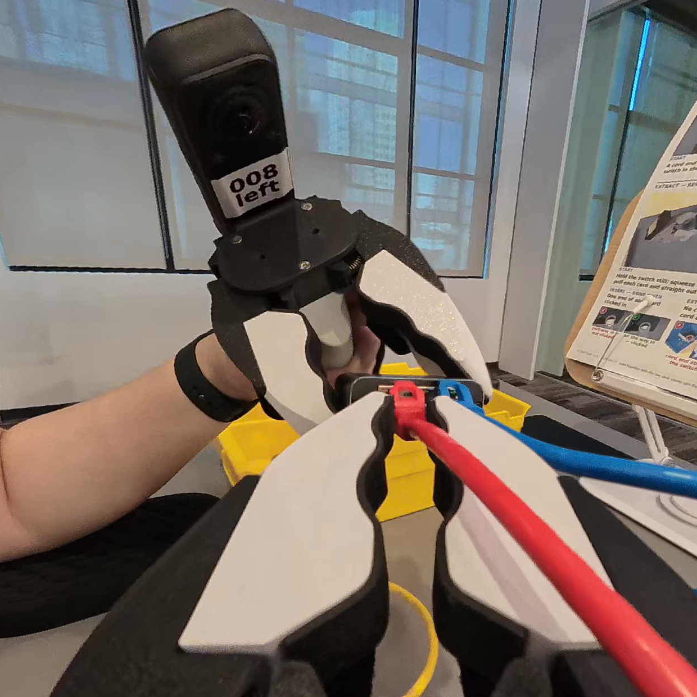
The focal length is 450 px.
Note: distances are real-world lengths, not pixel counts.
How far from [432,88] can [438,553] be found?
12.087 ft

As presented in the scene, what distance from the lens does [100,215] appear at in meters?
2.72

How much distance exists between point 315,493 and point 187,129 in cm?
16.4

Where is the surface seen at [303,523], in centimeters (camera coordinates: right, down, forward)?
(-0.8, 3.3, 8.1)

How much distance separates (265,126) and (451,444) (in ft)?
0.57

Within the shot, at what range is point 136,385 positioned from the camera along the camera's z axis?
0.35 m

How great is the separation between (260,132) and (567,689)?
0.22 metres

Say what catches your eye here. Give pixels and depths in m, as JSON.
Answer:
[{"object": "red plug", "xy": [405, 402], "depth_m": 0.134}]

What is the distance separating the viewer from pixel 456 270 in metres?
3.61

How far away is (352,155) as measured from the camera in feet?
10.38

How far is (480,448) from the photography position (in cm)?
9.8

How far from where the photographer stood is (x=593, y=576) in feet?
0.17

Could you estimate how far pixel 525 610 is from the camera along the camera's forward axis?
0.06m

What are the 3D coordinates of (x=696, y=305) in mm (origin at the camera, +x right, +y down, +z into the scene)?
(327, -40, 391)

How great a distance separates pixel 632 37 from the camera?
382.5 cm
